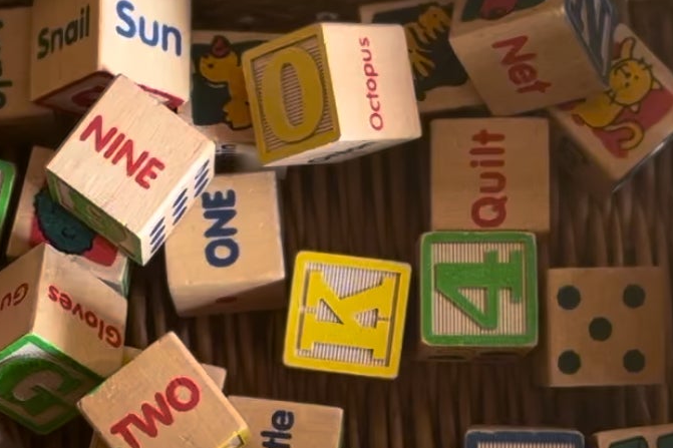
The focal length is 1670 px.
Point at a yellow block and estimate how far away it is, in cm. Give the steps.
Location: (348, 315)
Edge pixels: (285, 362), (406, 266)
Size in pixels = sqrt((406 - 285)**2 + (362 - 266)**2) = 154 px
Physical size ~ 4.9 cm
Depth = focal length * physical size / size in pixels = 1670 * 4.9 / 154 = 53.1 cm
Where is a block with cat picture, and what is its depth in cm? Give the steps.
Location: (622, 117)
Edge pixels: (579, 177), (662, 62)
Size in pixels = sqrt((662 - 579)**2 + (177 - 62)**2) = 142 px
Physical size ~ 4.5 cm
Depth = focal length * physical size / size in pixels = 1670 * 4.5 / 142 = 52.9 cm
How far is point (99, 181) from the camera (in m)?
0.502
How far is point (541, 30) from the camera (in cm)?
50.6
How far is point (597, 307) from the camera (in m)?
0.526
